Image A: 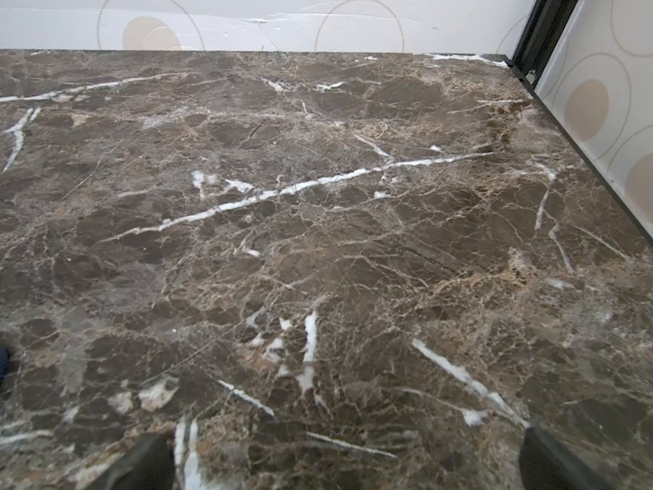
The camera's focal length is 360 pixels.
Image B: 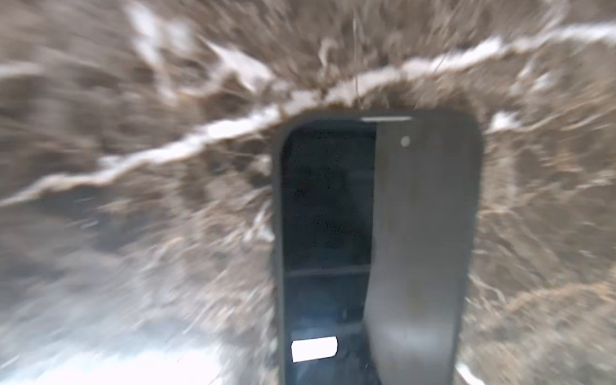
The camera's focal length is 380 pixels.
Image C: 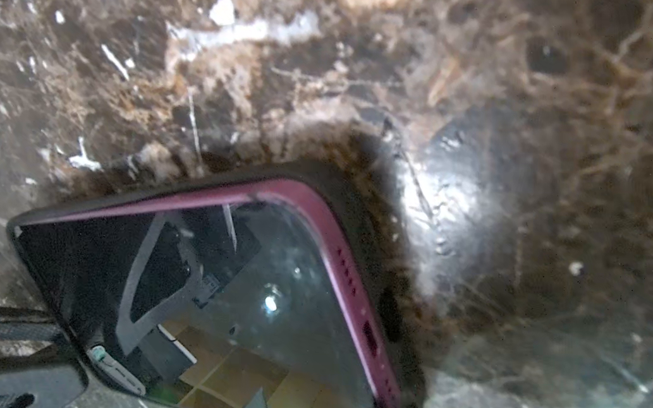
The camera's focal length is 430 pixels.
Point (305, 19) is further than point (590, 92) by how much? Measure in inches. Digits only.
1
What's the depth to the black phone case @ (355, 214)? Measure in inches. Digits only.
4
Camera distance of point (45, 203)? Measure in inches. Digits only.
7
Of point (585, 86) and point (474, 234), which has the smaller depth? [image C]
point (585, 86)
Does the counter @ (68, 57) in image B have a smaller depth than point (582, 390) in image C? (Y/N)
N
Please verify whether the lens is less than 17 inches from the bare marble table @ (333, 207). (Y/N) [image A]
Y
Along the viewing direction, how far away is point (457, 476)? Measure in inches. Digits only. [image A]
6
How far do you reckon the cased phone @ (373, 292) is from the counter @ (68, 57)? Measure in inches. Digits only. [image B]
5
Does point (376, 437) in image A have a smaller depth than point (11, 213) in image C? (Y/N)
Y
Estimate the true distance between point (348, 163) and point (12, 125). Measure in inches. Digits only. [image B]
4
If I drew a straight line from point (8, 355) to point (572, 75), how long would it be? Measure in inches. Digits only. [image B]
9
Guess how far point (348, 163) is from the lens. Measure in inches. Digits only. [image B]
5
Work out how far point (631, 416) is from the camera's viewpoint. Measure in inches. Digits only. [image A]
6
